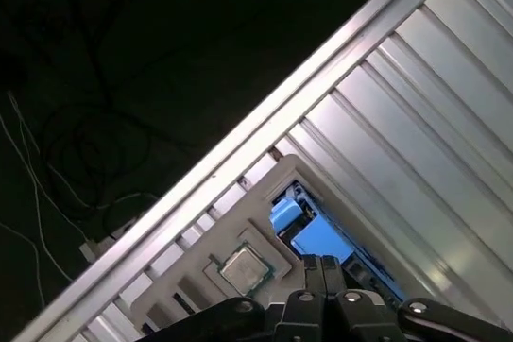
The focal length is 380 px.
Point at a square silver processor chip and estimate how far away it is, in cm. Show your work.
Pixel: (245, 270)
Endpoints: (230, 256), (258, 285)
Size in the image = √((258 - 230)² + (285 - 256)²) = 40 px
Physical size ≈ 3.5 cm
Depth = focal length × physical size / size in the image = 380 × 3.5 / 40 = 33.2 cm
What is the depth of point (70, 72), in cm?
117.7
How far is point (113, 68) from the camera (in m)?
1.18
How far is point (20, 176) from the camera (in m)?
1.17
